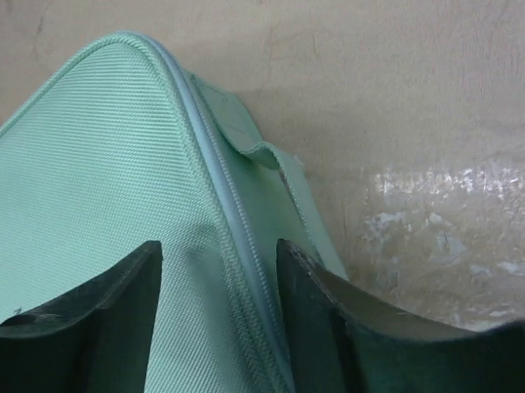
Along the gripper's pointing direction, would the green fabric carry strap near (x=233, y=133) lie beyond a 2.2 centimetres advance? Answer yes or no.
Yes.
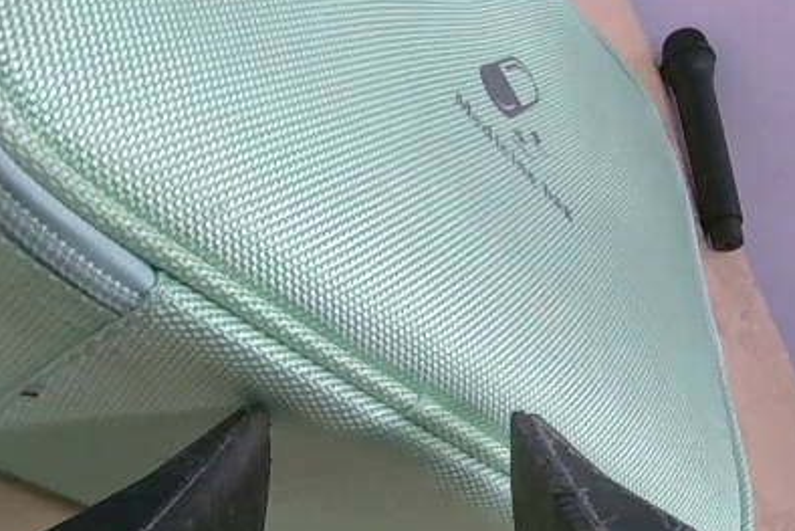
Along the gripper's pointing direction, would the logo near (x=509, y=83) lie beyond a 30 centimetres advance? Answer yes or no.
No.
